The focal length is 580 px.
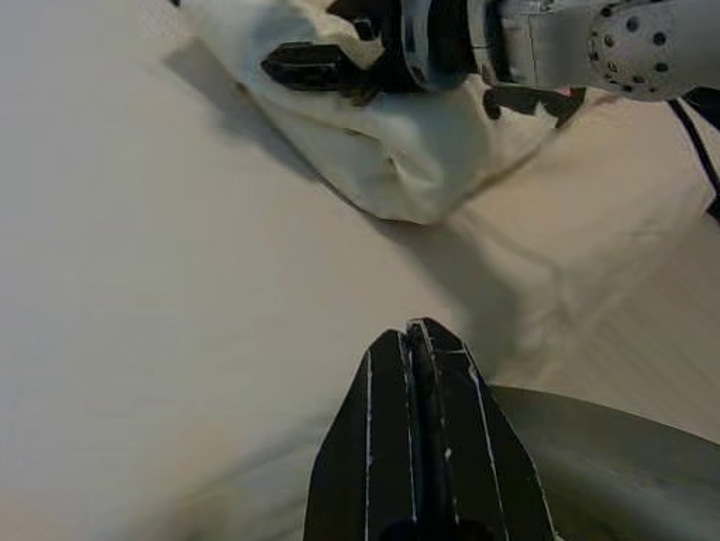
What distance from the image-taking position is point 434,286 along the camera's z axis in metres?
0.354

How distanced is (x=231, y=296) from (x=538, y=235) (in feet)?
0.813

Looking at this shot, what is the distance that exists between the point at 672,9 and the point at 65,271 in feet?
0.911

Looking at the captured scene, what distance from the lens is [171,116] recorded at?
1.168 feet

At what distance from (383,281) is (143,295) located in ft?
0.442

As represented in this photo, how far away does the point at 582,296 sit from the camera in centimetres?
45.3

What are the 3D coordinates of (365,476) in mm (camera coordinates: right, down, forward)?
(1, 26, 72)

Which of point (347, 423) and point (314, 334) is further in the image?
point (314, 334)

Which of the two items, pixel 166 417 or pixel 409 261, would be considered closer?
pixel 166 417

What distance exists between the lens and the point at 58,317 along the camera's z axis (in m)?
0.244

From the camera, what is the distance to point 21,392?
0.721ft

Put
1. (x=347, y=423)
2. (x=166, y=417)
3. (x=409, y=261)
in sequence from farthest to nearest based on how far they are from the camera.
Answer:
(x=409, y=261) → (x=166, y=417) → (x=347, y=423)

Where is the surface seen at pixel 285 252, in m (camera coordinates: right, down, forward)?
(-0.041, -0.010, 0.320)

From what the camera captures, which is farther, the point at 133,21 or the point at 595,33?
the point at 133,21

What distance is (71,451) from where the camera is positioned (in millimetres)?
215

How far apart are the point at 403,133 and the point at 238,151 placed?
0.350ft

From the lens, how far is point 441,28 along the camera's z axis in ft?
0.957

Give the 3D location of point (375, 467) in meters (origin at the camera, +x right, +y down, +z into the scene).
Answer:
(0.002, 0.025, 0.072)

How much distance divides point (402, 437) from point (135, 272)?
0.229 meters

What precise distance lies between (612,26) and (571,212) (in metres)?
0.241

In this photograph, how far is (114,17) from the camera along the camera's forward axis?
1.338 ft

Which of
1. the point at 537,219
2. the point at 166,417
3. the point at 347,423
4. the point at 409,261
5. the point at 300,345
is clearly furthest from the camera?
the point at 537,219

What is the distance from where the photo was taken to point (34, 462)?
207mm
